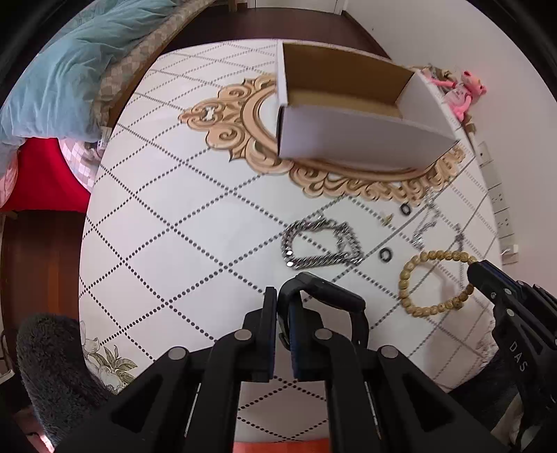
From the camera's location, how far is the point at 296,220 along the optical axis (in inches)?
7.33

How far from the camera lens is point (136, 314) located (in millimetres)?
154

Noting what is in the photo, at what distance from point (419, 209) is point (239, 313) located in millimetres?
213

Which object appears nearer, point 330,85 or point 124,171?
point 124,171

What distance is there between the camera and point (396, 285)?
17.9 centimetres

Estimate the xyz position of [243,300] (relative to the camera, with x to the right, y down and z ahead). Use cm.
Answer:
(-3.0, 5.2, 16.7)

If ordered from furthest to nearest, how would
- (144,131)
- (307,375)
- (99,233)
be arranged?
(144,131)
(99,233)
(307,375)

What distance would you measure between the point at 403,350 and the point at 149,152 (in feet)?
1.116

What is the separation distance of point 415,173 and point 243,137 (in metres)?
0.204

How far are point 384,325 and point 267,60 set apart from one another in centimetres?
37.9

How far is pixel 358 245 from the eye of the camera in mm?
185

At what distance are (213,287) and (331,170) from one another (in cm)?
15.5

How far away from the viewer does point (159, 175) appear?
18.7cm

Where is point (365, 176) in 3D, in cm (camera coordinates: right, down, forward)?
(8.9, -6.3, 20.3)

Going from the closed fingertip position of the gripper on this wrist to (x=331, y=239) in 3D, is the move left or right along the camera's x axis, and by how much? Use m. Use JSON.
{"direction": "right", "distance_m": 0.046}

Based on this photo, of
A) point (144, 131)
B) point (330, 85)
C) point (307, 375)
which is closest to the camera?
point (307, 375)

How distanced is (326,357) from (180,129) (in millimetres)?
251

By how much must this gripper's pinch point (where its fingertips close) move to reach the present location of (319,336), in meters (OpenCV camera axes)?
(0.016, 0.005, -0.052)

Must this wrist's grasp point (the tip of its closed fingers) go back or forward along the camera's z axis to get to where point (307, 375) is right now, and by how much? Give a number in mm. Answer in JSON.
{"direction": "back", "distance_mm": 65}

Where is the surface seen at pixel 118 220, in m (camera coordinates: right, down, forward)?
(-0.166, -0.017, 0.172)

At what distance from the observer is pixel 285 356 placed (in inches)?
6.16

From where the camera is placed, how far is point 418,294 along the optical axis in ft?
0.584

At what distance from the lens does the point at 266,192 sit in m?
0.190

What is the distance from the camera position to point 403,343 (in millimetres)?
166

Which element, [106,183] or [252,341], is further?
[106,183]

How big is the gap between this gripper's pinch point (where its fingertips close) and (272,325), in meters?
0.043

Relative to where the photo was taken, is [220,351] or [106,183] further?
[106,183]
